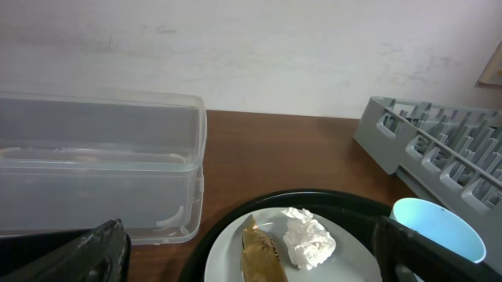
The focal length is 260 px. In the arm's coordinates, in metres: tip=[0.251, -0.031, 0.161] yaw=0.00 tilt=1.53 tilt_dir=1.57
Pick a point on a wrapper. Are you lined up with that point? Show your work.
Wrapper: pixel (259, 254)
Where the gripper would land, going straight down: below the image
Error right in the image: about 0.030 m
Error up in the image: about 0.102 m
Image right, in the arm's axes = (cos(yaw), sin(yaw)) = (cos(0.00), sin(0.00)) = (1.000, 0.000)
Image up, in the arm's axes = (-sin(yaw), cos(yaw)) = (0.000, 1.000)
Move = error right * image right + error up * image up = 0.030 * (1.000, 0.000) + 0.102 * (0.000, 1.000) = (0.030, 0.102) m
Target = tip + move = (0.251, -0.031) + (0.030, 0.102) = (0.281, 0.071) m
Distance to move = sqrt(0.030^2 + 0.102^2) = 0.106 m
Lined up (within 0.02 m)? 0.106 >= 0.02, so no
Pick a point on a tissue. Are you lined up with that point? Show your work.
Tissue: pixel (308, 236)
Where the gripper would land, going straight down: below the image
Error right in the image: about 0.082 m
Error up in the image: about 0.121 m
Image right, in the arm's axes = (cos(yaw), sin(yaw)) = (cos(0.00), sin(0.00)) = (1.000, 0.000)
Image up, in the arm's axes = (-sin(yaw), cos(yaw)) = (0.000, 1.000)
Move = error right * image right + error up * image up = 0.082 * (1.000, 0.000) + 0.121 * (0.000, 1.000) = (0.082, 0.121) m
Target = tip + move = (0.251, -0.031) + (0.082, 0.121) = (0.333, 0.090) m
Distance to move = sqrt(0.082^2 + 0.121^2) = 0.146 m
Lined up (within 0.02 m)? 0.146 >= 0.02, so no
